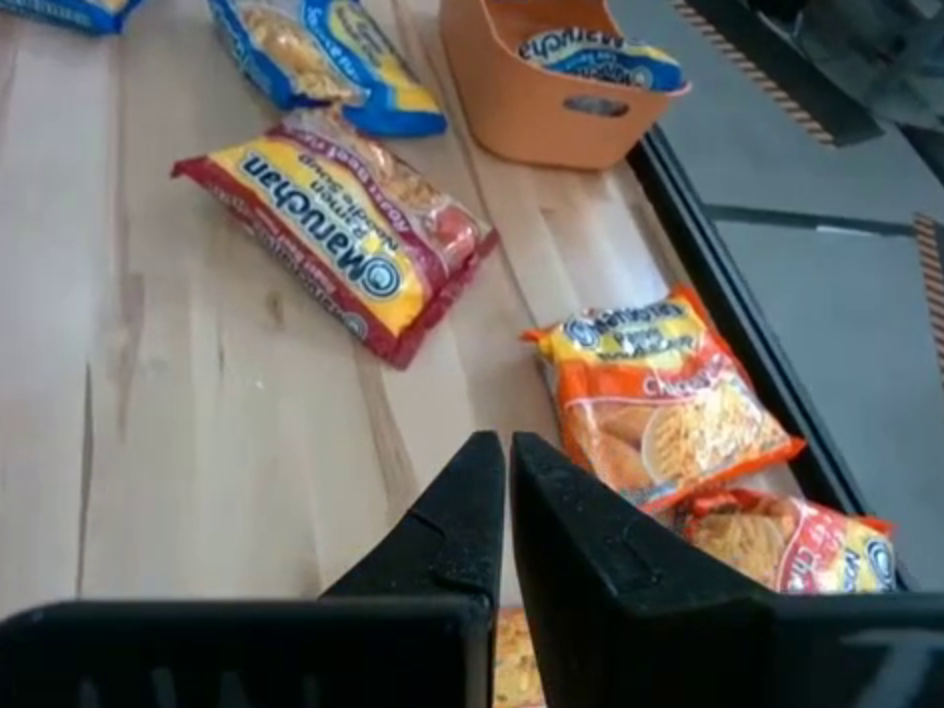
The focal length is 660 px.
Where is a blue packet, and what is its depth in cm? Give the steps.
Position in the image: (587, 53)
Opposite edges: (526, 40), (681, 73)
Apparent size = √((681 − 526)² + (73 − 40)²) = 158 px
Real size ≈ 9.6 cm
Distance from the camera = focal length × real size / apparent size = 660 × 9.6 / 158 = 40.1 cm
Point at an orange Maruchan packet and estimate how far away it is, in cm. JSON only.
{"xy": [671, 429], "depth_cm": 31.5}
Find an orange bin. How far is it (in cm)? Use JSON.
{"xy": [551, 119], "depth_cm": 41.5}
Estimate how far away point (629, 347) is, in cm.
33.6
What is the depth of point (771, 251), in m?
2.00
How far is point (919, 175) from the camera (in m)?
2.61
